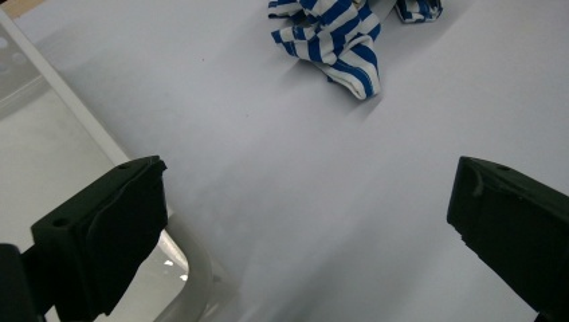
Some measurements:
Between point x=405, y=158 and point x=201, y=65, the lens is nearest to point x=405, y=158.
